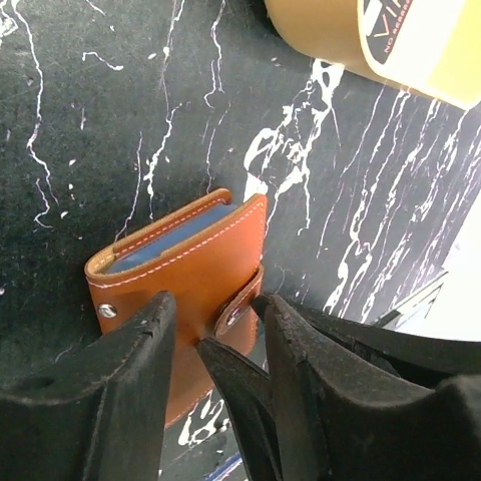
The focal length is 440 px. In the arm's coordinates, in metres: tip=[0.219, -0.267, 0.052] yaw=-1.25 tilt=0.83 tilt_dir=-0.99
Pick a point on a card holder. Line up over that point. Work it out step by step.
Card holder: pixel (193, 272)
Going straight down, the gripper lands at: (184, 273)
Offset right in the picture ≈ 0.003 m
Offset up in the picture ≈ -0.002 m
Picture right, in the arm's axes = (cos(yaw), sin(yaw)) = (cos(-1.25), sin(-1.25)) = (0.315, -0.949)
Picture up, in the arm's axes = (-sin(yaw), cos(yaw)) = (0.949, 0.315)
Move = offset right · picture right + offset up · picture up = 0.003 · (0.315, -0.949) + (-0.002) · (0.949, 0.315) = (-0.001, -0.003) m
New position = tip + move = (0.219, -0.267) + (-0.001, -0.003) = (0.218, -0.270) m
Length of the move = √((-0.001)² + (-0.003)²) = 0.003 m
Lined up to begin with (within 0.02 m)? 0.003 < 0.02, so yes
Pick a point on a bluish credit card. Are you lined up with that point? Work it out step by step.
Bluish credit card: pixel (171, 237)
Going straight down, the gripper lands at: (184, 273)
Offset right in the picture ≈ 0.004 m
Offset up in the picture ≈ 0.008 m
Picture right, in the arm's axes = (cos(yaw), sin(yaw)) = (cos(-1.25), sin(-1.25)) = (0.315, -0.949)
Picture up, in the arm's axes = (-sin(yaw), cos(yaw)) = (0.949, 0.315)
Move = offset right · picture right + offset up · picture up = 0.004 · (0.315, -0.949) + 0.008 · (0.949, 0.315) = (0.009, -0.001) m
New position = tip + move = (0.219, -0.267) + (0.009, -0.001) = (0.228, -0.268) m
Length of the move = √(0.009² + (-0.001)²) = 0.009 m
Lined up (within 0.02 m)? 0.009 < 0.02, so yes
